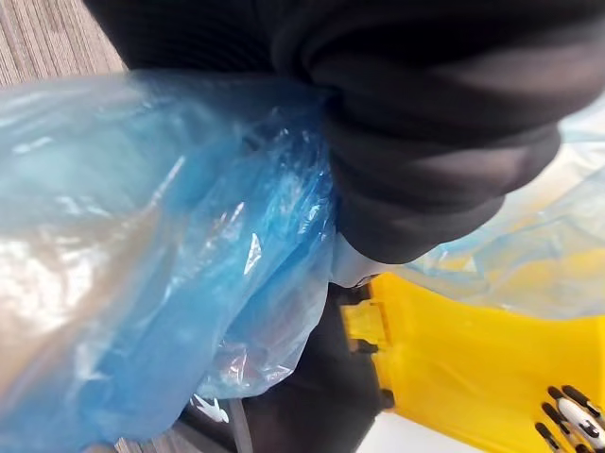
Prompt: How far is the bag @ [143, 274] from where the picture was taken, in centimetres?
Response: 9.7 centimetres

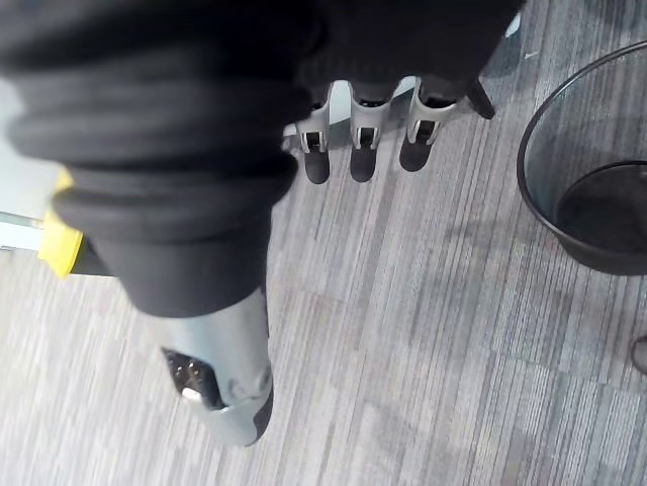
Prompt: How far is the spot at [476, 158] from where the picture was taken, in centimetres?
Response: 63.5 centimetres

